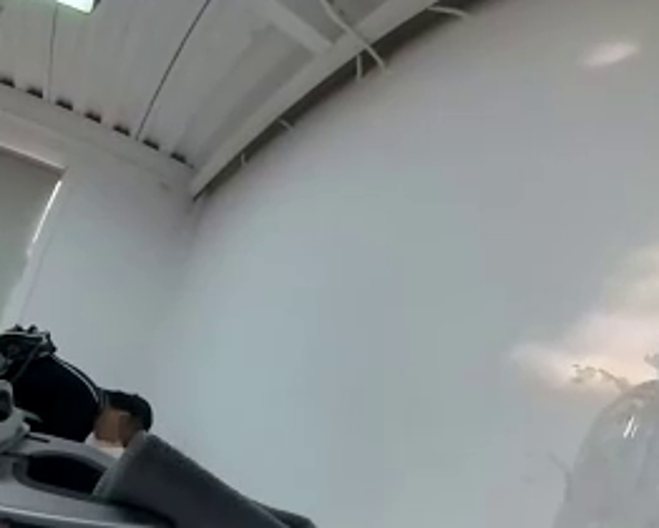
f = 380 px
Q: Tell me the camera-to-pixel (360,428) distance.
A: Maybe 775 millimeters.
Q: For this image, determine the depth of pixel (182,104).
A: Depth: 2526 millimeters.
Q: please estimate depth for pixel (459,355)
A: 679 millimeters.
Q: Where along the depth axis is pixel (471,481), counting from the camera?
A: It's 520 millimeters away.
